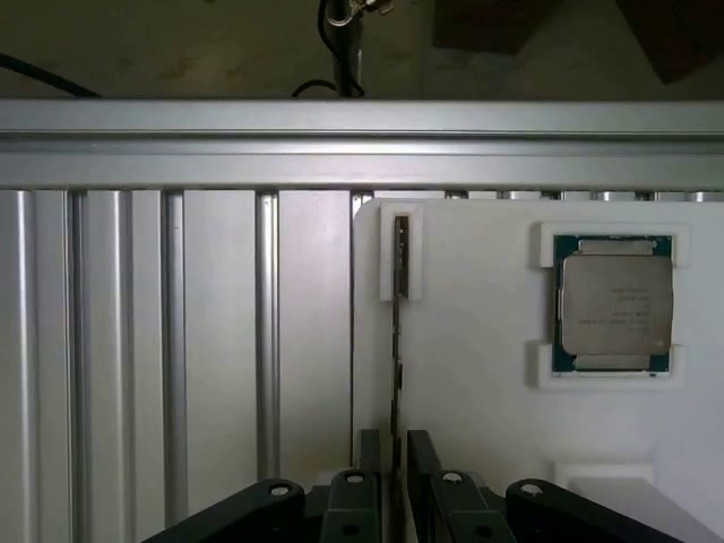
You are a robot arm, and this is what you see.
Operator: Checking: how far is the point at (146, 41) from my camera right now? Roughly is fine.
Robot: 103 cm
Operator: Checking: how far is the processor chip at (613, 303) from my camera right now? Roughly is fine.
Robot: 17 cm
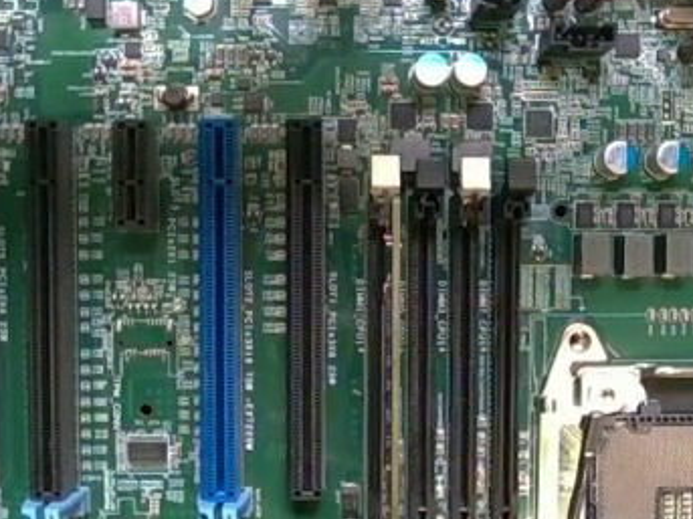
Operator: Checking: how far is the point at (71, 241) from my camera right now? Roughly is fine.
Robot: 19 cm
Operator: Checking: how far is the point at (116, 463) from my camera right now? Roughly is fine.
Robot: 19 cm
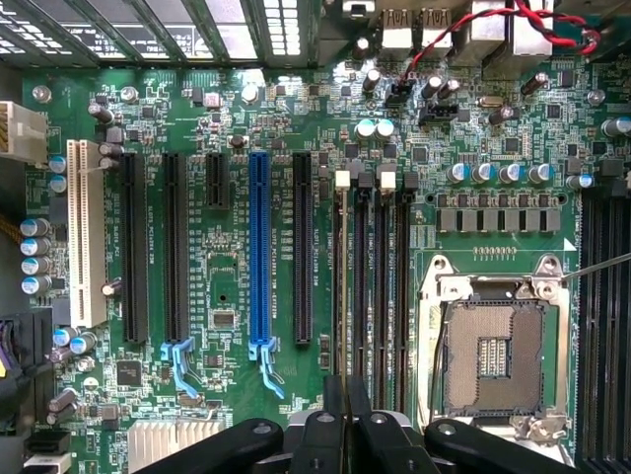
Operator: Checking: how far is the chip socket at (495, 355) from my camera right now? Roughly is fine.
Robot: 19 cm
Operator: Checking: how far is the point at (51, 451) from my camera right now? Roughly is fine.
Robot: 19 cm
